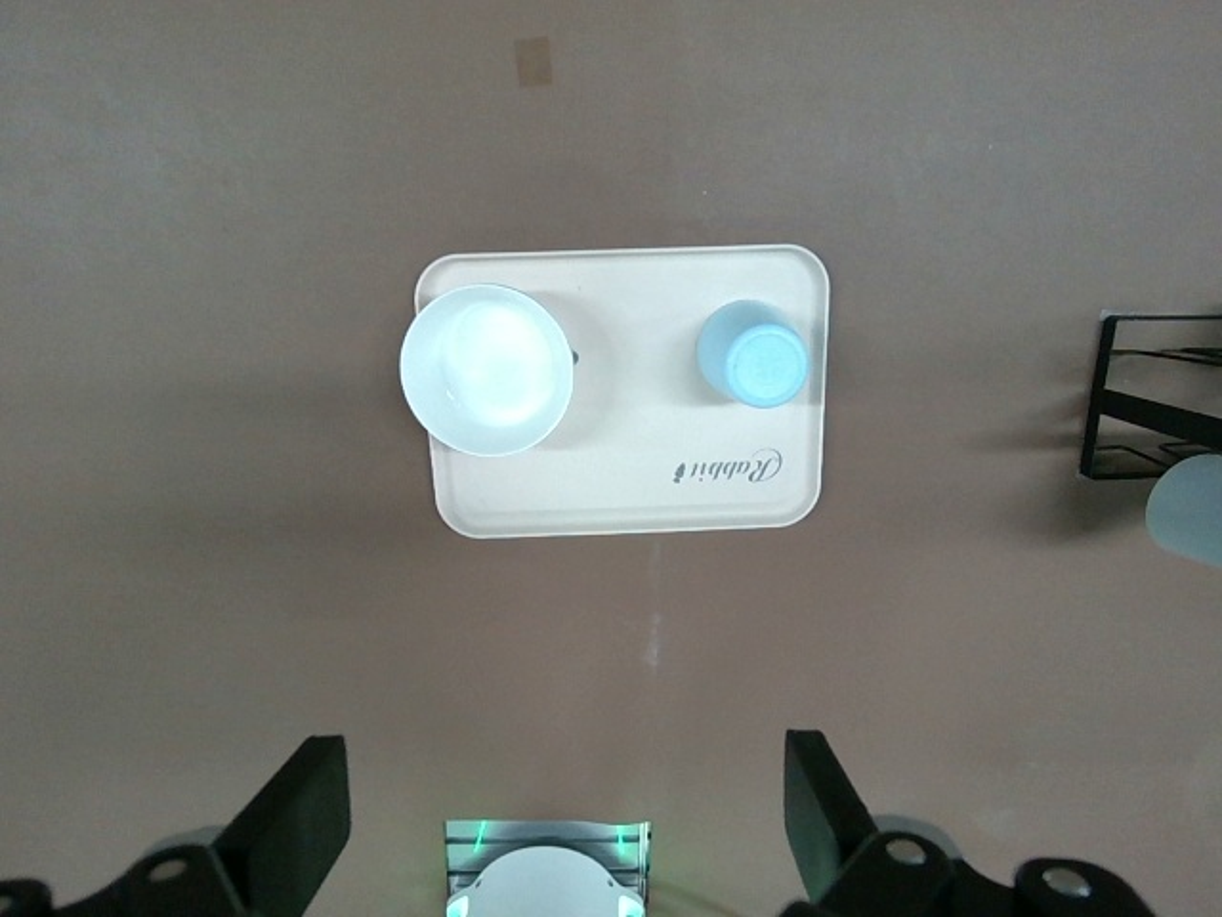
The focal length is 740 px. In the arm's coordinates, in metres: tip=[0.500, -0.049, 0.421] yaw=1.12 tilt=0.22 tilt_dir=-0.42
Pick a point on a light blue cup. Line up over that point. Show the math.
Light blue cup: at (751, 356)
Spot straight below the gripper: (598, 381)
Error right in the picture ≈ 0.101 m
Error up in the picture ≈ 0.031 m
Picture right, in the arm's axes = (cos(yaw), sin(yaw)) = (cos(1.12), sin(1.12)) = (0.436, 0.900)
Picture up, in the arm's axes = (-sin(yaw), cos(yaw)) = (-0.900, 0.436)
Move = error right · picture right + error up · picture up = 0.101 · (0.436, 0.900) + 0.031 · (-0.900, 0.436) = (0.016, 0.104) m
New position = tip + move = (0.500, -0.049) + (0.016, 0.104) = (0.516, 0.055) m
Distance to move = √(0.016² + 0.104²) = 0.105 m
Lined up before the move (within 0.02 m)? 0.105 ≥ 0.02, so no
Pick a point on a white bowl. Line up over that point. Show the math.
White bowl: at (485, 369)
Spot straight below the gripper: (598, 381)
Error right in the picture ≈ -0.082 m
Error up in the picture ≈ 0.016 m
Picture right, in the arm's axes = (cos(yaw), sin(yaw)) = (cos(1.12), sin(1.12)) = (0.436, 0.900)
Picture up, in the arm's axes = (-sin(yaw), cos(yaw)) = (-0.900, 0.436)
Move = error right · picture right + error up · picture up = -0.082 · (0.436, 0.900) + 0.016 · (-0.900, 0.436) = (-0.050, -0.067) m
New position = tip + move = (0.500, -0.049) + (-0.050, -0.067) = (0.450, -0.116) m
Distance to move = √((-0.050)² + (-0.067)²) = 0.084 m
Lined up before the move (within 0.02 m)? 0.084 ≥ 0.02, so no
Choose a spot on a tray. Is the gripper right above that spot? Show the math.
Tray: at (631, 505)
Spot straight below the gripper: (598, 381)
Error right in the picture ≈ 0.023 m
Error up in the picture ≈ -0.101 m
Picture right, in the arm's axes = (cos(yaw), sin(yaw)) = (cos(1.12), sin(1.12)) = (0.436, 0.900)
Picture up, in the arm's axes = (-sin(yaw), cos(yaw)) = (-0.900, 0.436)
Move = error right · picture right + error up · picture up = 0.023 · (0.436, 0.900) + (-0.101) · (-0.900, 0.436) = (0.101, -0.023) m
New position = tip + move = (0.500, -0.049) + (0.101, -0.023) = (0.601, -0.072) m
Distance to move = √(0.101² + (-0.023)²) = 0.104 m
Lined up (within 0.02 m)? 0.104 ≥ 0.02, so no
